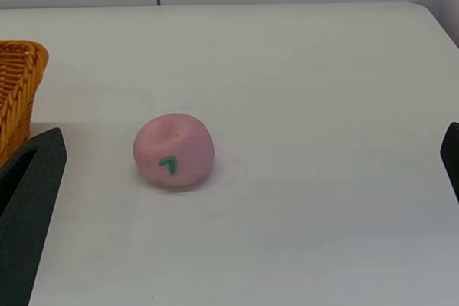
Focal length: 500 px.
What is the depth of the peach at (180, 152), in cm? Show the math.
Actual size: about 5.9 cm
Edges: (132, 152), (214, 152)
Size in the image = 214 - 132 = 82 px
Depth = focal length * actual size / size in the image = 500 * 5.9 / 82 = 36.0 cm
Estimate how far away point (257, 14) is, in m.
0.62
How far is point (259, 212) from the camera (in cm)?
34.6
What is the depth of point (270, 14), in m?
0.62
